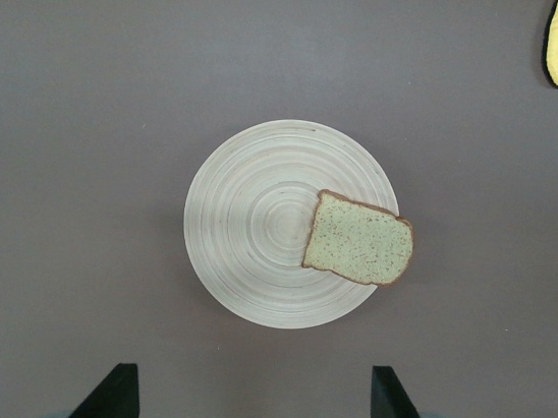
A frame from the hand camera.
The z-distance from the camera to the point at x=50, y=30 is 21.3 in.
Looking through the camera, the point at x=373, y=414 is about 5.8 in away.
The Euclidean distance from the point at x=301, y=286 to the point at x=50, y=30 measures 19.6 in.
The camera is separated from the point at x=332, y=312 by 22.9 in.
The range from the camera to the point at x=361, y=405 is 25.4 in.
From the viewpoint of this photo, the point at x=301, y=286 is 23.1 in away.
